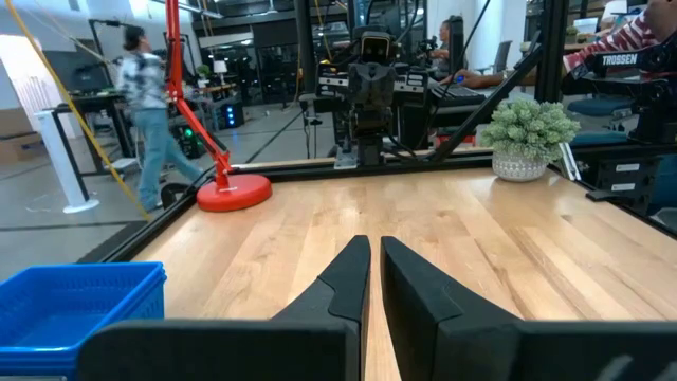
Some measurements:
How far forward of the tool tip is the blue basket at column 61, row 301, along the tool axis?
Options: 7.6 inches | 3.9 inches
7.6 inches
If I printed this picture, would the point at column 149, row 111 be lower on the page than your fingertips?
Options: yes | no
no
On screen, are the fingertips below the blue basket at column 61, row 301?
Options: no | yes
no
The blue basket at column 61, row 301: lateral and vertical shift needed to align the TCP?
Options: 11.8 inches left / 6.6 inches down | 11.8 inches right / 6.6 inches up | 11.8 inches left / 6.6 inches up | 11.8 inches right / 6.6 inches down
11.8 inches left / 6.6 inches down
